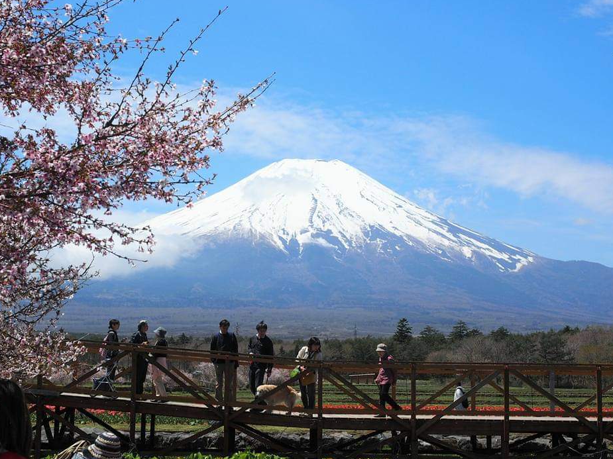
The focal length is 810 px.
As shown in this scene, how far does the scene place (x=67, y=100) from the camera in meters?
7.00

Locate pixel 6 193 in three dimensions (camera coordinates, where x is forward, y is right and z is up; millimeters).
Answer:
(5743, -2142, 260)

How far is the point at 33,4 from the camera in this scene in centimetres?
650

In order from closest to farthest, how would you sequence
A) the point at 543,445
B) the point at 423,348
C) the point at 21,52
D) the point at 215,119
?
the point at 21,52 → the point at 215,119 → the point at 543,445 → the point at 423,348

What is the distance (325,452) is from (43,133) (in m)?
11.2

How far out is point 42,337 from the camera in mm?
7589

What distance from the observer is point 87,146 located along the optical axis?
20.1ft

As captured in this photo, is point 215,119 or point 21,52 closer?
point 21,52

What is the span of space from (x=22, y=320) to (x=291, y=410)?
788 centimetres

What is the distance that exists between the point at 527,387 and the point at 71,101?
3959 cm

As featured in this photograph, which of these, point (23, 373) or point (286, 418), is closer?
point (23, 373)

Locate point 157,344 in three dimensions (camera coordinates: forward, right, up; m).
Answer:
(14.94, -2.77, -2.13)

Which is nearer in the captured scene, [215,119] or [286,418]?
[215,119]

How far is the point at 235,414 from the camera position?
569 inches

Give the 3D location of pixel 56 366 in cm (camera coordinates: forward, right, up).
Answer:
(791, -246, -135)

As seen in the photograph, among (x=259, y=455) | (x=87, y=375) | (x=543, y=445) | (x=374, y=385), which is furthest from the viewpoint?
(x=374, y=385)

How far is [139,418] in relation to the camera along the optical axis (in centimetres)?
2364

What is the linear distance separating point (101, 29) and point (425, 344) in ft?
162

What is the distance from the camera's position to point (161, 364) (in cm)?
1450

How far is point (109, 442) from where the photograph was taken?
247 inches

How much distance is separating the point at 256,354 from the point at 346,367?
170 centimetres

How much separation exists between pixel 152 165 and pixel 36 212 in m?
1.05

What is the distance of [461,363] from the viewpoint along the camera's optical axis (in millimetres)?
14707
